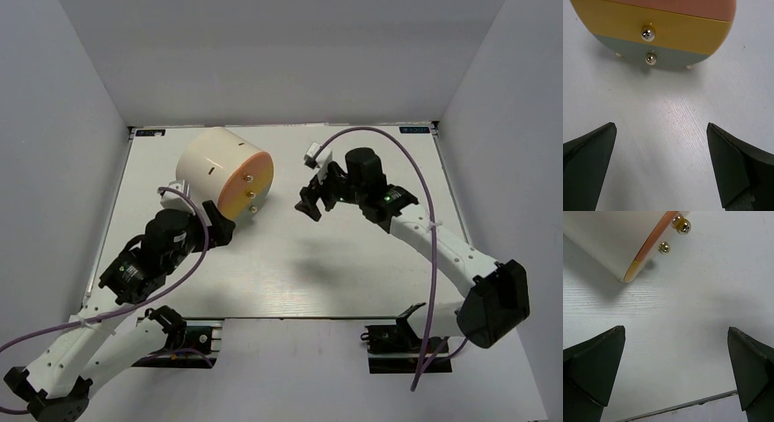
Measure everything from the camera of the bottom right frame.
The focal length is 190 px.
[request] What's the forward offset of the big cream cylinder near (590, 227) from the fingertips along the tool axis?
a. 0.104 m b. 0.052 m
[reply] a.
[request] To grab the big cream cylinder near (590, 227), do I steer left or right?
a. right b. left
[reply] b.
